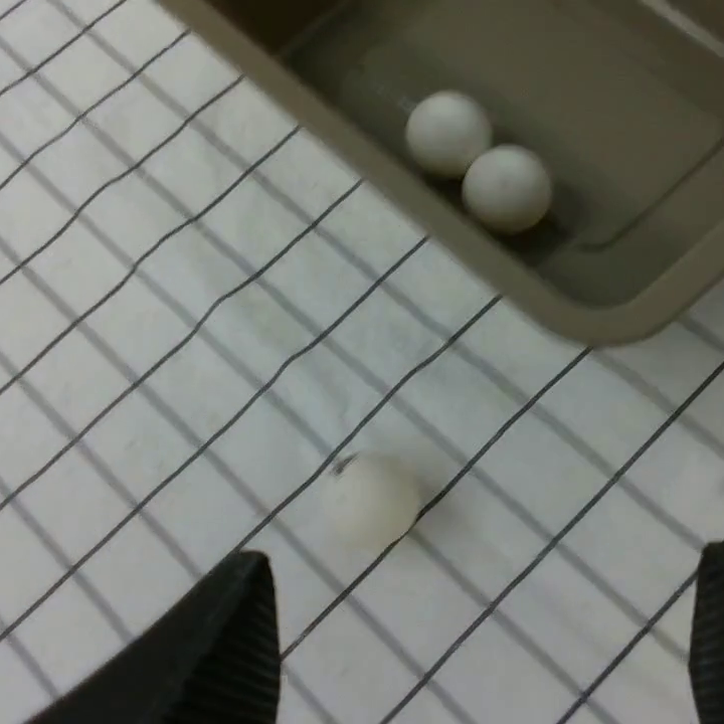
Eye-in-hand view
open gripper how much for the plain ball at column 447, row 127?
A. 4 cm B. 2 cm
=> A
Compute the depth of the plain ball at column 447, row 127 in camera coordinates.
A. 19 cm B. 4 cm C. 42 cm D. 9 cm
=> C
